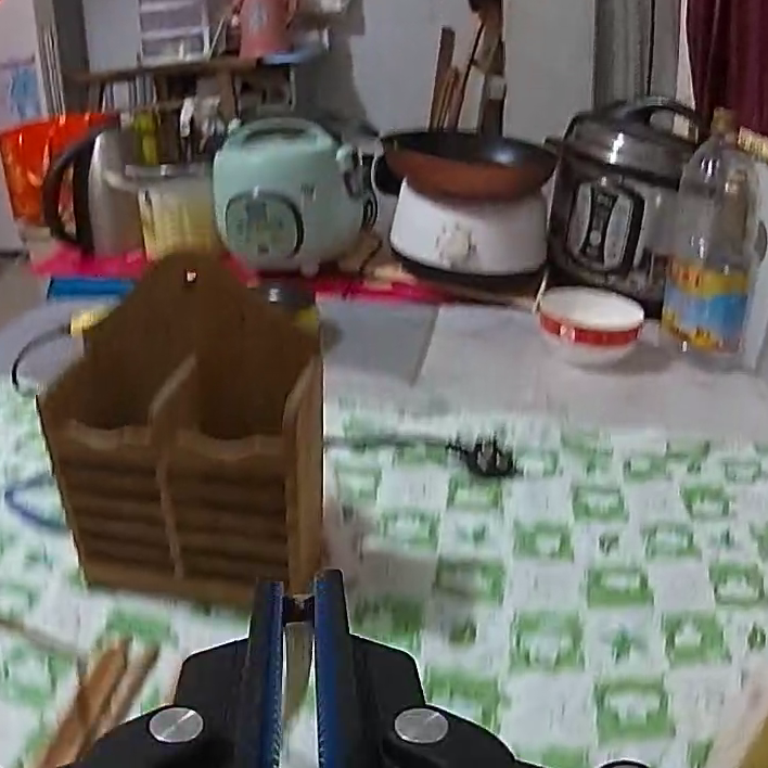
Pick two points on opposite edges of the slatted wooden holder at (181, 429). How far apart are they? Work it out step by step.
Actual size ≈ 19.7 cm
Edge pixels: (181, 255), (181, 597)
Size in pixels = 597 - 255 = 342 px
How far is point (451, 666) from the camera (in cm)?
33.5
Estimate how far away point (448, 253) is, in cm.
84.5
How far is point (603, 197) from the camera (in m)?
0.77
